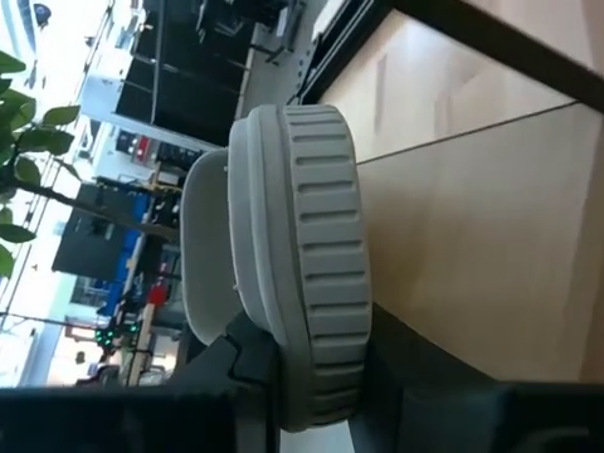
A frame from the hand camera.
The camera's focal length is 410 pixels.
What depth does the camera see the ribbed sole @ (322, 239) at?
7.6 centimetres.
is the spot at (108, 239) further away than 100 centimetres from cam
Yes.
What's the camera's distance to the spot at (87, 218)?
278.0 centimetres.
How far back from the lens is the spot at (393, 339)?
7.4 centimetres.
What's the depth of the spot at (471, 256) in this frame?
16.2 centimetres.
